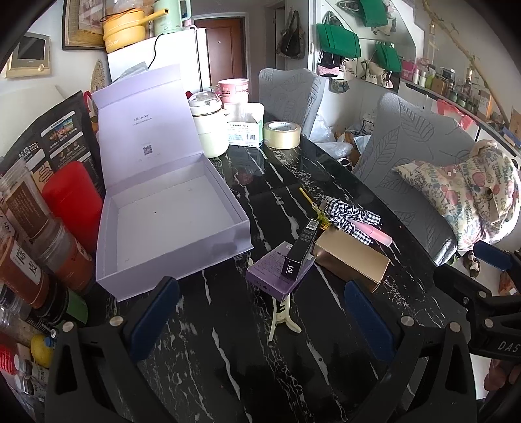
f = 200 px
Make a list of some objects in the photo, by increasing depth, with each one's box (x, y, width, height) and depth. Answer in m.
- purple small box: [246, 242, 69, 60], 0.210 m
- black small box: [282, 219, 38, 61], 0.212 m
- gold box: [313, 226, 77, 66], 0.236 m
- black white checkered scrunchie: [324, 198, 57, 47], 0.255 m
- pink tube: [348, 219, 45, 28], 0.266 m
- lavender gift box: [93, 65, 160, 236], 0.344 m
- clear tape roll: [263, 121, 38, 28], 0.483 m
- gray chair: [259, 68, 67, 69], 0.639 m

